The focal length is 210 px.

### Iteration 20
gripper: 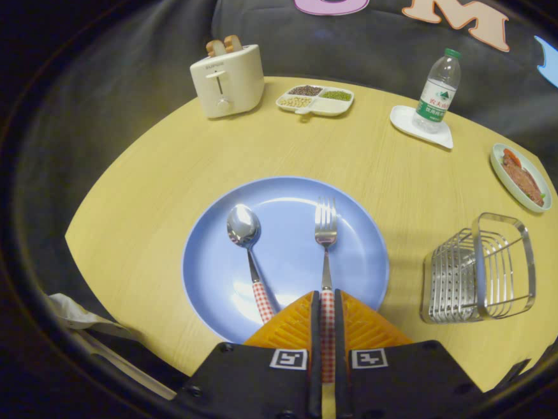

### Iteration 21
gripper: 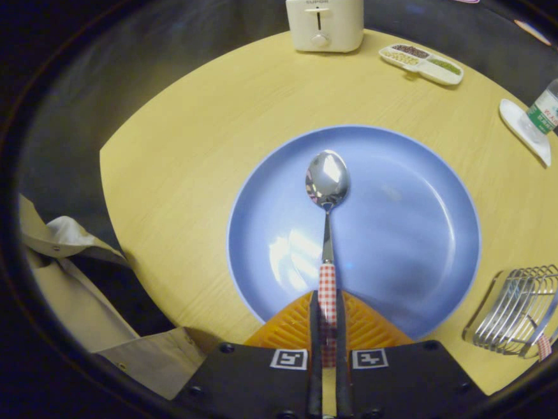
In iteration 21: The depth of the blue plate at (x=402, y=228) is 6 inches.
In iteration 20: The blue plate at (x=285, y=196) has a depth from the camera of 10 inches.
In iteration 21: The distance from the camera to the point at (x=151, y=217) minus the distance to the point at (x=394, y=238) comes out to 4 inches.
